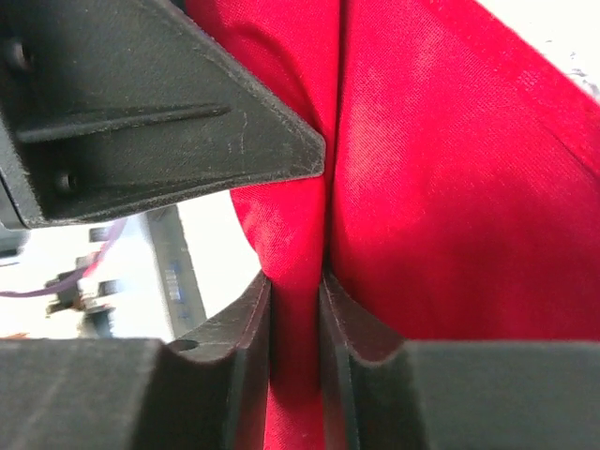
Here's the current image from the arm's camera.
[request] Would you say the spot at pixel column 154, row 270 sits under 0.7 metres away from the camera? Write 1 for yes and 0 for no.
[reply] 1
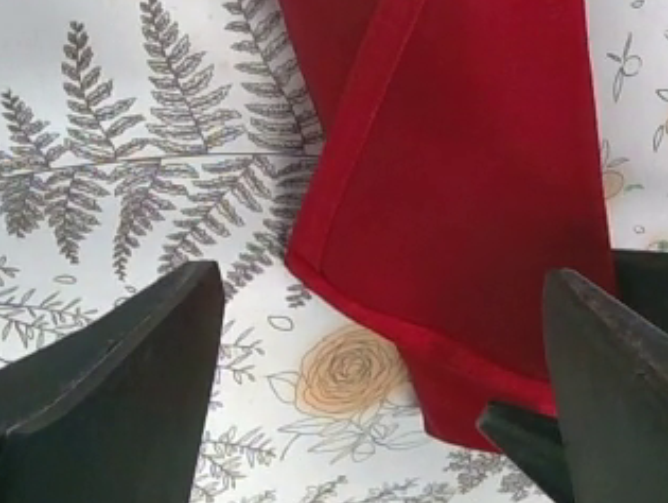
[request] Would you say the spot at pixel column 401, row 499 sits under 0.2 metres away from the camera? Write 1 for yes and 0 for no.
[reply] 0
